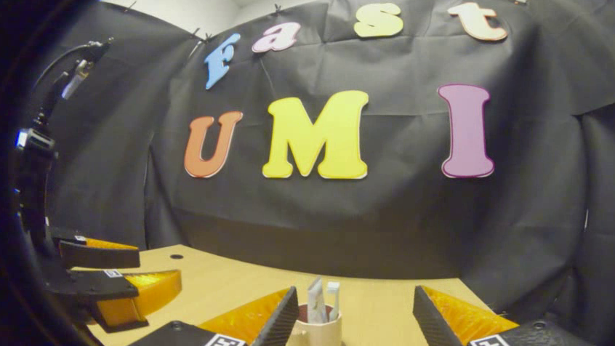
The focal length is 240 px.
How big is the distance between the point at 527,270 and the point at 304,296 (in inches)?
26.72

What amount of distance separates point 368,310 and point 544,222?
583mm

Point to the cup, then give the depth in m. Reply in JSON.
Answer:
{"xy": [320, 339], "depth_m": 0.258}

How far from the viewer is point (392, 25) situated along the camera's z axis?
2.375 ft

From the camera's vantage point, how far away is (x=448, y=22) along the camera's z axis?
0.61 m

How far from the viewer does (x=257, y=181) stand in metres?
0.83

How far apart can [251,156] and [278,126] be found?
0.528 ft

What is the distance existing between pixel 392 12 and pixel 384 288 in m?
1.18

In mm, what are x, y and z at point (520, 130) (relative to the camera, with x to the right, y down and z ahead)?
(600, -158, 460)

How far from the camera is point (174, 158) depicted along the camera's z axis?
1.04 m

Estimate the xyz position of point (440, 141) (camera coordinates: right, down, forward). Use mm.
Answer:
(360, -105, 566)

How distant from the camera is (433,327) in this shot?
80 millimetres

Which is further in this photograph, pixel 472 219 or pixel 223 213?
pixel 223 213

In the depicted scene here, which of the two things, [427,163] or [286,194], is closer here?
[427,163]

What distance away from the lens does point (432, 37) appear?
25.35 inches

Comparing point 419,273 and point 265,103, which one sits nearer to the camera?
point 419,273

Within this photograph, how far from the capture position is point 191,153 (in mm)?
1011

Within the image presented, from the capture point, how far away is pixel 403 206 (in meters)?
0.61
